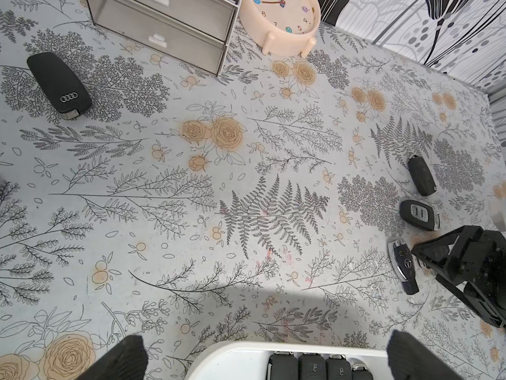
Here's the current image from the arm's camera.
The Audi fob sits 0.296 m from the gripper's fingertips.
